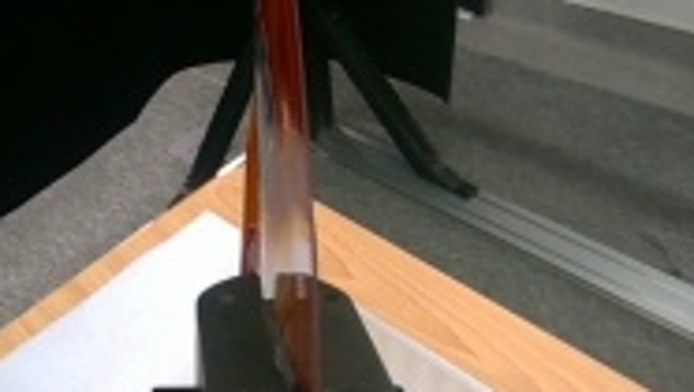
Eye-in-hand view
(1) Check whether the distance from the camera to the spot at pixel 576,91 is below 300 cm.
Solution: Yes.
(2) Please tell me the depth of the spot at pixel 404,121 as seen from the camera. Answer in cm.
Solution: 149.4 cm.
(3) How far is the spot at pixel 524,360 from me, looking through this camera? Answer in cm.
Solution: 47.3 cm.
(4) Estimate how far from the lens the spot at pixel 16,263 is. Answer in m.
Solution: 1.420 m.
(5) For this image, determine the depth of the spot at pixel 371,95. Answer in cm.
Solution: 149.2 cm.
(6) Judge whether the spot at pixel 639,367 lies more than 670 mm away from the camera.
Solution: Yes.
